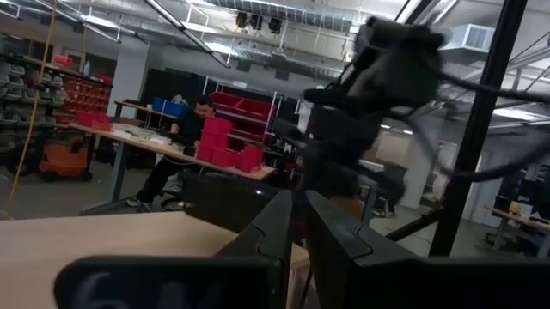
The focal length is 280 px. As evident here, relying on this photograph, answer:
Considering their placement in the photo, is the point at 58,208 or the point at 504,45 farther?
the point at 58,208

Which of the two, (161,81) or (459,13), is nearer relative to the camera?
(459,13)

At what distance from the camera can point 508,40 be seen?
25.92 inches

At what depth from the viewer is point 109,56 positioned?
486.8 cm

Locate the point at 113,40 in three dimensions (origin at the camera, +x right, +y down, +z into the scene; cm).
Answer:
(-291.1, -206.7, 489.4)

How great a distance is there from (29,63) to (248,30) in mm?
2921

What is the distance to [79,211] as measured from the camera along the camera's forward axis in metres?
2.54

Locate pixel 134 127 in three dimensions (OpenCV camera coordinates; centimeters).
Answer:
(-154.4, -32.0, 300.2)

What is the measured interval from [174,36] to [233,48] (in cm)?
105.6

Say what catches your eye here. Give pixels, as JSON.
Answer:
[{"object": "person", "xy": [191, 123]}]

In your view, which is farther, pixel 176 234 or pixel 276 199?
pixel 176 234

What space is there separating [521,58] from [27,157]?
568.2 centimetres

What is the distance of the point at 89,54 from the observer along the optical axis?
190.49 inches

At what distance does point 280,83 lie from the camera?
5007 millimetres

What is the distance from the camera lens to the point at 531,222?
139.65 inches

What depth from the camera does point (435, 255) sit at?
0.73 meters

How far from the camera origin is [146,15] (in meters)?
4.60

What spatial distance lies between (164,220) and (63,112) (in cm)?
410.5
